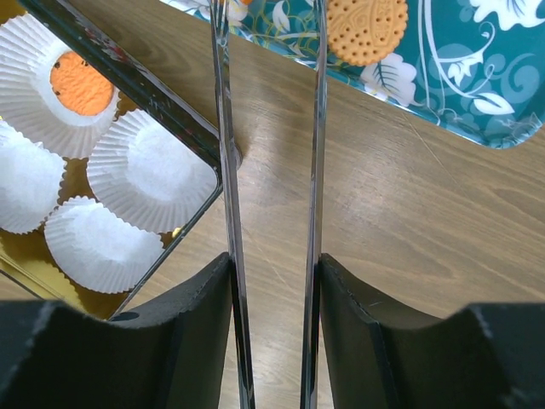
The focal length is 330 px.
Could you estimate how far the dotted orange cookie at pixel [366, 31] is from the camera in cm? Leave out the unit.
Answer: 19.0
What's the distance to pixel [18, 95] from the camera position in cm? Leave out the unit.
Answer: 22.0
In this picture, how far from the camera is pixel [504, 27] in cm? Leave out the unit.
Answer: 19.2
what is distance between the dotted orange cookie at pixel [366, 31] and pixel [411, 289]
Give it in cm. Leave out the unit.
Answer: 19.3
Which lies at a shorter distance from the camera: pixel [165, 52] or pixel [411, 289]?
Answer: pixel [165, 52]
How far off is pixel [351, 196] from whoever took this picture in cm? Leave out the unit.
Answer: 24.3
